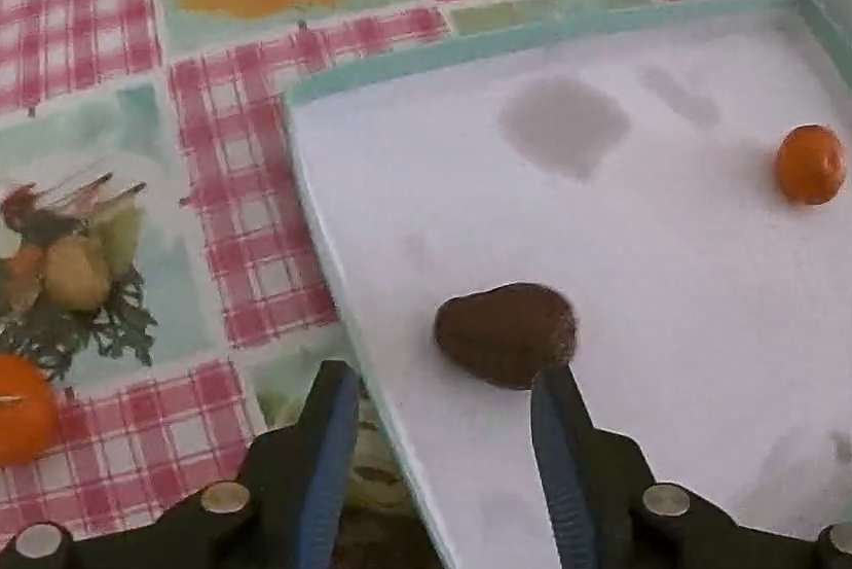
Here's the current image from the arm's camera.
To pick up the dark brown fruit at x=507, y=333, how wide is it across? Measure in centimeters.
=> Width-wise, the dark brown fruit at x=507, y=333 comes in at 4.3 centimeters.
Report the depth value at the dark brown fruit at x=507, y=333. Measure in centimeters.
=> Measured from the camera, the dark brown fruit at x=507, y=333 is 19.0 centimeters away.
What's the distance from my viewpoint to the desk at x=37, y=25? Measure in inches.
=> The desk at x=37, y=25 is at a depth of 9.5 inches.
